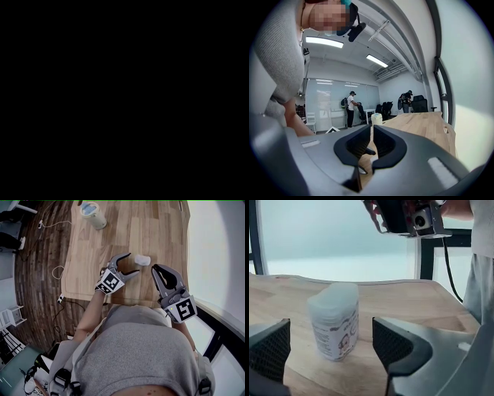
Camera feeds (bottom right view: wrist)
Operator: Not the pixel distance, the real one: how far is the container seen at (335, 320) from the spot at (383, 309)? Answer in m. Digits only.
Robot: 0.164
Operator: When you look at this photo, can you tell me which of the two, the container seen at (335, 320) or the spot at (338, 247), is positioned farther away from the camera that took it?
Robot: spot at (338, 247)
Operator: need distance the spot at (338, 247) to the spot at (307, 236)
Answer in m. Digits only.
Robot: 0.303
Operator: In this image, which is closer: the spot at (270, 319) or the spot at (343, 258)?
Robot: spot at (270, 319)
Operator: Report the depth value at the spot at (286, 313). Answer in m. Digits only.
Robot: 0.197
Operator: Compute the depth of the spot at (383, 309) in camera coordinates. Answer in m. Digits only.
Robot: 0.252
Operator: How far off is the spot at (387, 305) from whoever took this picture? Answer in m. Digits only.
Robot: 0.268
